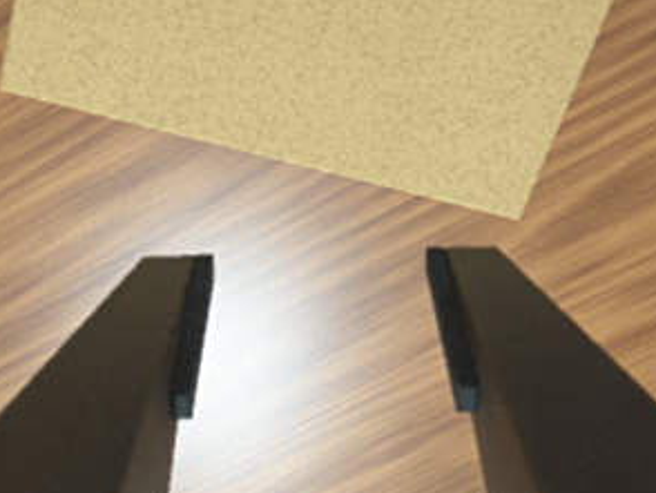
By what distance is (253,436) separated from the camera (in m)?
0.29

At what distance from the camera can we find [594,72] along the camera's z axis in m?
0.24

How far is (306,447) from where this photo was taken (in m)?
0.29

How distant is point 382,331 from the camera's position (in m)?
0.28

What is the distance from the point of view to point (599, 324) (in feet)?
0.92

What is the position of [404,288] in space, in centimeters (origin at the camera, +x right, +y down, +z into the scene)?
(2.1, 1.1, 27.0)

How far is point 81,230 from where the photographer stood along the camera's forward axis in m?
0.26

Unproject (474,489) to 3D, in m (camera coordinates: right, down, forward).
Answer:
(0.044, 0.073, 0.305)

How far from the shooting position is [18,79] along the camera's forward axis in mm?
198

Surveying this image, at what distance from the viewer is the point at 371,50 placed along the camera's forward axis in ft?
0.65

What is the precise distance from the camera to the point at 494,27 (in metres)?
0.20
